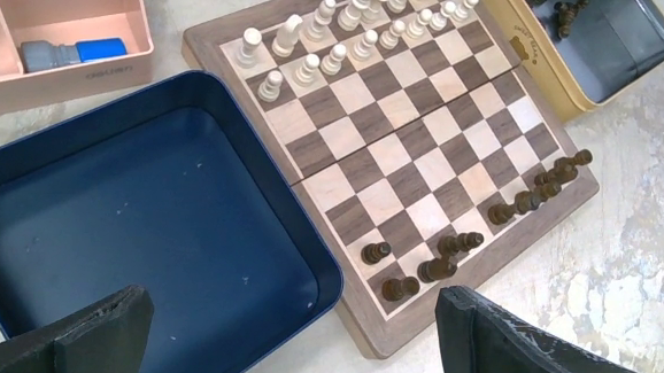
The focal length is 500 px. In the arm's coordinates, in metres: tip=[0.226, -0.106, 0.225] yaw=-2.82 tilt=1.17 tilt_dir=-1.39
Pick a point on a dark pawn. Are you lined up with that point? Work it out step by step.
Dark pawn: pixel (377, 251)
Going straight down, the gripper lands at: (213, 339)
Offset right in the image ~ 0.104 m
Offset up in the image ~ 0.060 m
Image right, in the arm's axes = (cos(yaw), sin(yaw)) = (cos(-2.82), sin(-2.82)) = (-0.949, -0.316)
Image up, in the arm's axes = (-sin(yaw), cos(yaw)) = (0.316, -0.949)
Move = offset right * image right + offset up * image up = 0.104 * (-0.949, -0.316) + 0.060 * (0.316, -0.949) = (-0.080, -0.090) m
Goal = tip + move = (0.226, -0.106) + (-0.080, -0.090) = (0.146, -0.196) m
Length of the move = sqrt((-0.080)**2 + (-0.090)**2) = 0.120 m
Lined up (within 0.02 m)? 0.120 >= 0.02, so no
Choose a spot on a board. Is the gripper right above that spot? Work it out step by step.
Board: pixel (410, 140)
Going straight down, the gripper lands at: (213, 339)
Offset right in the image ~ 0.146 m
Offset up in the image ~ 0.162 m
Image right, in the arm's axes = (cos(yaw), sin(yaw)) = (cos(-2.82), sin(-2.82)) = (-0.949, -0.316)
Image up, in the arm's axes = (-sin(yaw), cos(yaw)) = (0.316, -0.949)
Move = offset right * image right + offset up * image up = 0.146 * (-0.949, -0.316) + 0.162 * (0.316, -0.949) = (-0.087, -0.200) m
Goal = tip + move = (0.226, -0.106) + (-0.087, -0.200) = (0.139, -0.306) m
Length of the move = sqrt((-0.087)**2 + (-0.200)**2) = 0.218 m
Lined up (within 0.02 m)? 0.218 >= 0.02, so no
